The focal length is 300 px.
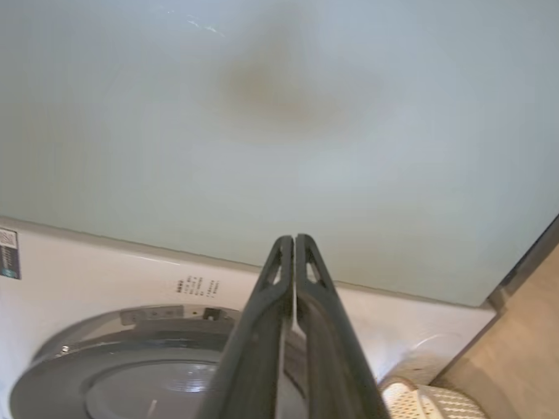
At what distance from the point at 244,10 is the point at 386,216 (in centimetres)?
24.9

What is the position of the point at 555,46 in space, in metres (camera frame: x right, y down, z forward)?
(0.267, -0.158, 0.265)

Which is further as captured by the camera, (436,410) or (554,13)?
(436,410)

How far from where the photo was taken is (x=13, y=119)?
24.8cm

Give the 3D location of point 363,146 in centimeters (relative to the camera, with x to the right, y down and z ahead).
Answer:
(8.4, -6.3, 29.8)

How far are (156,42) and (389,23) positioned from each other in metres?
0.19

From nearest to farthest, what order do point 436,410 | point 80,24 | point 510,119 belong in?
point 80,24
point 510,119
point 436,410

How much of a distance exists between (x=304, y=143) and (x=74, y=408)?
1.504ft

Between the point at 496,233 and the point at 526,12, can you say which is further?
the point at 496,233

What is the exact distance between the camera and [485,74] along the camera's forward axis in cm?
27.3

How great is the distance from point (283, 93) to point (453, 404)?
1.720 ft

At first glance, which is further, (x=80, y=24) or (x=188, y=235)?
(x=188, y=235)

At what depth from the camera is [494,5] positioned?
0.798 feet

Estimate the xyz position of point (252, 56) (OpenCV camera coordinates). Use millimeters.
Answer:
(-22, -126, 248)

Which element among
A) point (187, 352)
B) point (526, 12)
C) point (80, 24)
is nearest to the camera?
point (80, 24)

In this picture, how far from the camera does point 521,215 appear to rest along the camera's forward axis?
1.209 feet

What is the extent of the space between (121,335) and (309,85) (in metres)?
0.32

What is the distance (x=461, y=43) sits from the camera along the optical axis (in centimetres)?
25.7

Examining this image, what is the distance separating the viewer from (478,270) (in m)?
0.41

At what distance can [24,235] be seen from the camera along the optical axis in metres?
0.30

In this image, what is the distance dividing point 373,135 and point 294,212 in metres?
0.11

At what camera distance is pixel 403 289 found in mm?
411

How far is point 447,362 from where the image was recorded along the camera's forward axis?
0.53m
